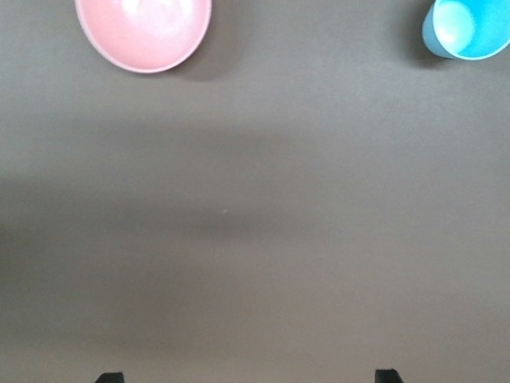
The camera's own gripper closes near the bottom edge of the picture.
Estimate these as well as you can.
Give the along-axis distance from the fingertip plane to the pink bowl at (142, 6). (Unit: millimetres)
324 millimetres
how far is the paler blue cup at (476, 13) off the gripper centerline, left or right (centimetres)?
21.7 centimetres right
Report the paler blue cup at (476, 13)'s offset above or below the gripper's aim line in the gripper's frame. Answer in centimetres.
24.1 centimetres up
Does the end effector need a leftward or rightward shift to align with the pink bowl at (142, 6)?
Left
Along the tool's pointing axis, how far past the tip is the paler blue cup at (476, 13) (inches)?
11.8 inches
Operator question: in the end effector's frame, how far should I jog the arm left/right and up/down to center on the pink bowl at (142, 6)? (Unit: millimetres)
135 millimetres left, then 257 millimetres up
